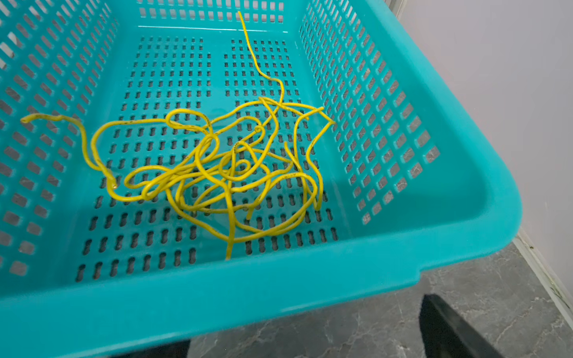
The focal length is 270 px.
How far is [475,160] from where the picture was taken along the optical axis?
114 millimetres

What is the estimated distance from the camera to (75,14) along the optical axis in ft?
0.74

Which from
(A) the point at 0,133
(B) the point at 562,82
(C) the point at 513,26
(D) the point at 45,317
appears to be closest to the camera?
(D) the point at 45,317

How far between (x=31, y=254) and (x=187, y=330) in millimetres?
144

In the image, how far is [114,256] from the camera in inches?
7.04

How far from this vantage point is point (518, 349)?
17.1cm

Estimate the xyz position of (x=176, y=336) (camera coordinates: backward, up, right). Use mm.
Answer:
(-71, -36, -27)

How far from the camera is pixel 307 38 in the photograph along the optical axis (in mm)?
289

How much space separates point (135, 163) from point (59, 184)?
46mm

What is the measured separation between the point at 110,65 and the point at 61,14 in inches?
2.09

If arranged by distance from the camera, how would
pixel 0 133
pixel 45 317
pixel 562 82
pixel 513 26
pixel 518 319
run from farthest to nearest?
1. pixel 513 26
2. pixel 562 82
3. pixel 518 319
4. pixel 0 133
5. pixel 45 317

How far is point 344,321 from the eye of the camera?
0.17 m

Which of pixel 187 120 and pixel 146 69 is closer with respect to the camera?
pixel 187 120

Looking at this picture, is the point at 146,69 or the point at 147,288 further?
the point at 146,69

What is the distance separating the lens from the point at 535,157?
241mm

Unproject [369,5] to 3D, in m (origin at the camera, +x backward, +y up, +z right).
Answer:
(-0.187, 0.122, 0.062)

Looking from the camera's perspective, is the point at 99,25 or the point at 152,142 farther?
the point at 99,25

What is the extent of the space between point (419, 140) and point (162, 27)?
305 millimetres

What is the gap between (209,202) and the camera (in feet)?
0.65

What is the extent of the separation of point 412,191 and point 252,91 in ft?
0.61

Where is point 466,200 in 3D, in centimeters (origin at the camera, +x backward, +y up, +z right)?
(-11.7, -0.9, 8.3)

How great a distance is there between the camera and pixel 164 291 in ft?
0.25

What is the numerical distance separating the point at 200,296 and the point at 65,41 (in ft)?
0.78
